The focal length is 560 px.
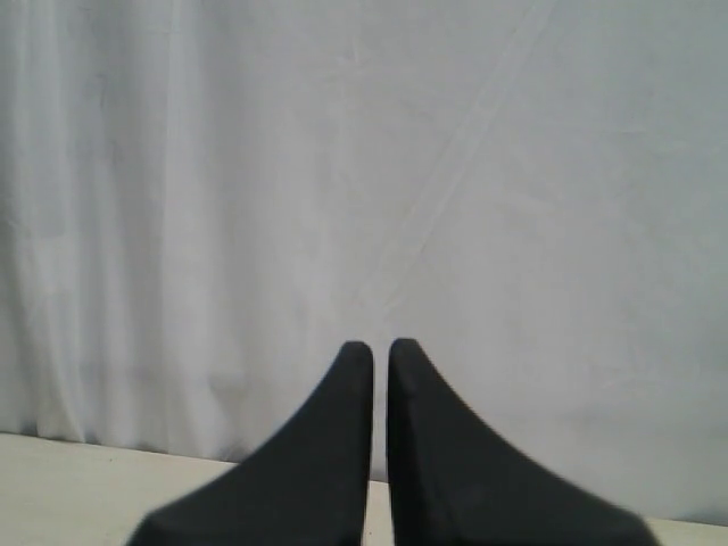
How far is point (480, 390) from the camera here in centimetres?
67.3

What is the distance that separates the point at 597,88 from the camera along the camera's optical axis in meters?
0.56

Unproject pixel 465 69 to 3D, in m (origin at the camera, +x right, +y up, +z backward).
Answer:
(0.107, 0.187, -0.583)

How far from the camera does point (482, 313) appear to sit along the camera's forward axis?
0.65 metres

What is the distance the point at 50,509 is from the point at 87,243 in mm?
321

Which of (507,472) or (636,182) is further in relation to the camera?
(636,182)

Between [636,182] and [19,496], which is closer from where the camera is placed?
[636,182]

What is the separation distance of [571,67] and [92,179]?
1.868 feet

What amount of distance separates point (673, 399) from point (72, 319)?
752mm

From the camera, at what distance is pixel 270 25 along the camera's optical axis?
61.1 centimetres

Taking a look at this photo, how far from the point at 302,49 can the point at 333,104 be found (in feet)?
0.22

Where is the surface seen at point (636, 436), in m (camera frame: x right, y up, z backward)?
(0.314, -0.213, -0.648)

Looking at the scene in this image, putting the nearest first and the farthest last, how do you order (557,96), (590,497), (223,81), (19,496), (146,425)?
(590,497) → (557,96) → (223,81) → (19,496) → (146,425)

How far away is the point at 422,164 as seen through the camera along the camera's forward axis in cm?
61.7

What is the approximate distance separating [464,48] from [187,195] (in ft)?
1.19

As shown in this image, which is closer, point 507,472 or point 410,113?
point 507,472

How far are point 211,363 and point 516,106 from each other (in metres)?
0.49

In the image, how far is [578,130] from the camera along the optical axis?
0.58m

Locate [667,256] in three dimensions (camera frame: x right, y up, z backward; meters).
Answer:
(0.318, -0.007, -0.590)

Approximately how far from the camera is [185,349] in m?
0.74

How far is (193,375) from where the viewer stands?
75.3cm

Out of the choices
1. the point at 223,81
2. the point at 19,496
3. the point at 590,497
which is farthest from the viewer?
the point at 19,496

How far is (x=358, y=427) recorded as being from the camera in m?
0.08
